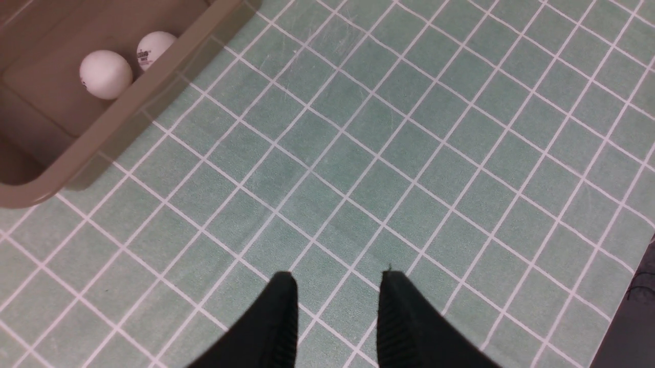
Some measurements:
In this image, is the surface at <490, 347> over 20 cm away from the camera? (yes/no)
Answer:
yes
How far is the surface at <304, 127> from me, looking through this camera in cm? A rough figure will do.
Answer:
40 cm
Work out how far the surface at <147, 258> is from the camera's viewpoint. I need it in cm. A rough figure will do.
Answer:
36 cm
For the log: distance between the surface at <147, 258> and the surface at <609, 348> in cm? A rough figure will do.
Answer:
39 cm
